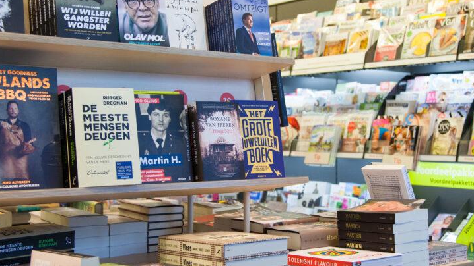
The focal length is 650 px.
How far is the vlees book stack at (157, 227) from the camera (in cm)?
252.9
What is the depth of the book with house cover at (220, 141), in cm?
220.3
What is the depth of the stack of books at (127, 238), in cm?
239.6
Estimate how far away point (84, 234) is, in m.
2.285
